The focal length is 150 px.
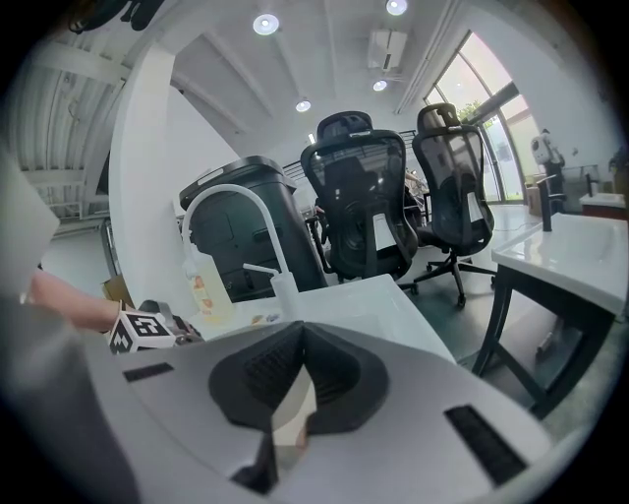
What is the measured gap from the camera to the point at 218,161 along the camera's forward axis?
2.025m

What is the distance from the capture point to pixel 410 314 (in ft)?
0.695

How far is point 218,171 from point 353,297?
645 mm

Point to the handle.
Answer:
(286, 413)

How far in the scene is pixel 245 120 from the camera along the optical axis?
3.776m

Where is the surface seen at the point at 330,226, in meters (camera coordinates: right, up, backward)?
(0.105, 0.117, -0.711)

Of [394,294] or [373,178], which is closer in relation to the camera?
[394,294]

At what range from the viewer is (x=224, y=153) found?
86.78 inches

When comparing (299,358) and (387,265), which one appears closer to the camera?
(299,358)

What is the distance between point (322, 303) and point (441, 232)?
80.9 cm

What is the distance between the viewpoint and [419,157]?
23.69 inches

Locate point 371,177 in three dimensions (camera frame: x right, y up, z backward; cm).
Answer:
(29.2, 34.0, -61.8)

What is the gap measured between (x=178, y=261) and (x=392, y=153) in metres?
1.066

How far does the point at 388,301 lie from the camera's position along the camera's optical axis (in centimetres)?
28.1

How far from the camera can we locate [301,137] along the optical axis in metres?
4.549

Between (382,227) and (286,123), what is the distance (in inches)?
221.04

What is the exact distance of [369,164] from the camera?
59.5 cm

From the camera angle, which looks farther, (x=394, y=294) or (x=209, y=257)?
(x=209, y=257)
